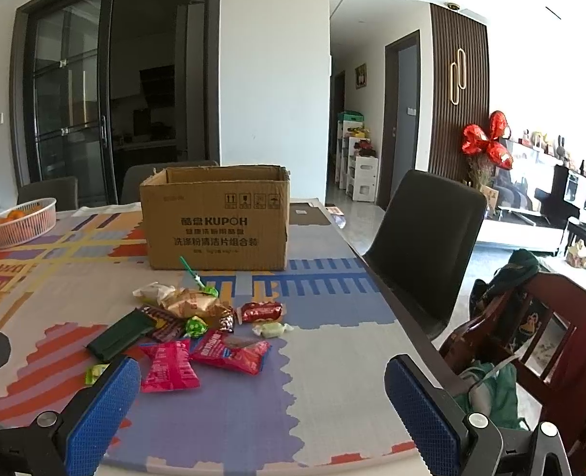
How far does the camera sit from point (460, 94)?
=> Roughly 216.7 cm from the viewpoint.
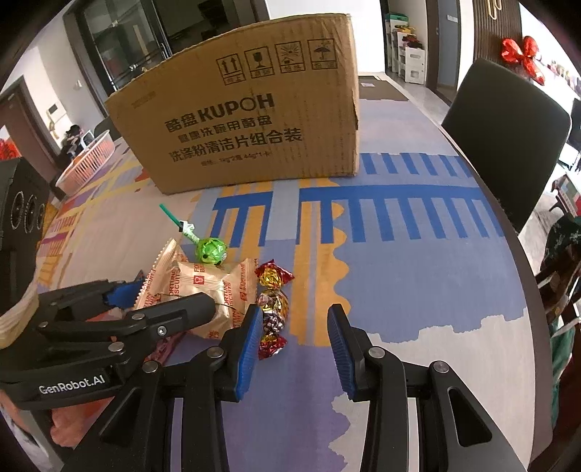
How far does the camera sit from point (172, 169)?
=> Roughly 20.3 cm from the viewpoint.
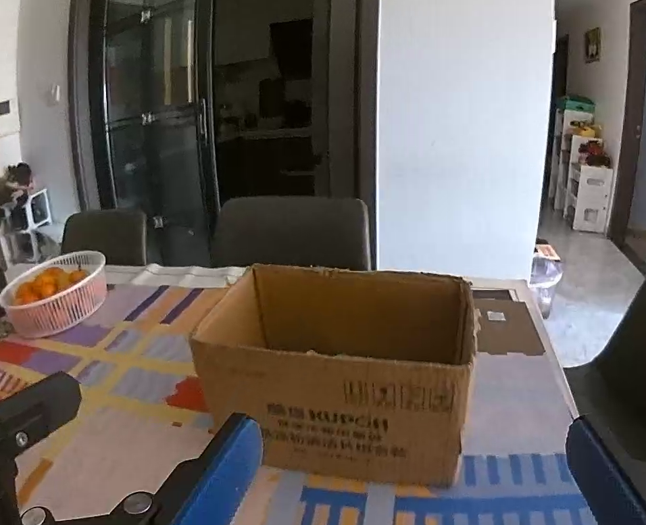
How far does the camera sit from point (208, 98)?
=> Roughly 163.8 cm from the viewpoint.
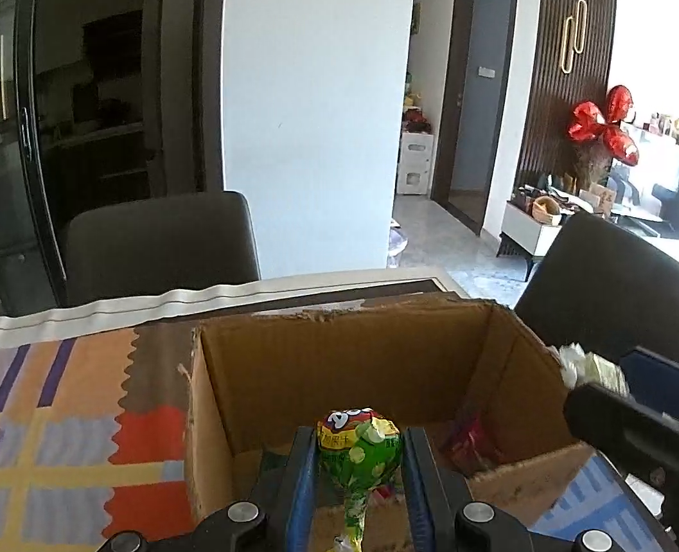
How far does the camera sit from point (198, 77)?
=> Roughly 109.7 cm from the viewpoint.
